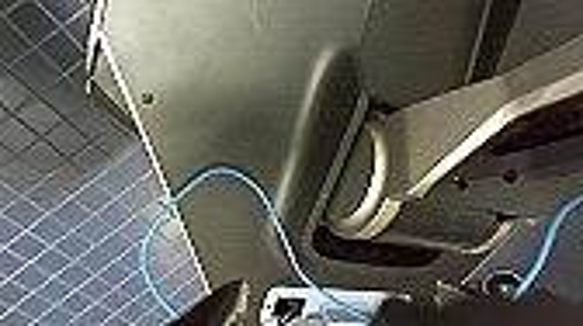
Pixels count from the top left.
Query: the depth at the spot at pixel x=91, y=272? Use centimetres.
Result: 63.5 cm
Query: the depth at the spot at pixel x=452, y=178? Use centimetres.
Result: 22.8 cm
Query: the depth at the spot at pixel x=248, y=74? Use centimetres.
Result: 28.5 cm
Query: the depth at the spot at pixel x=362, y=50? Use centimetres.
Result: 35.0 cm
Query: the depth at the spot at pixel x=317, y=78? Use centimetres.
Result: 30.1 cm
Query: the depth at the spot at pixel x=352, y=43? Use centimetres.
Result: 30.7 cm
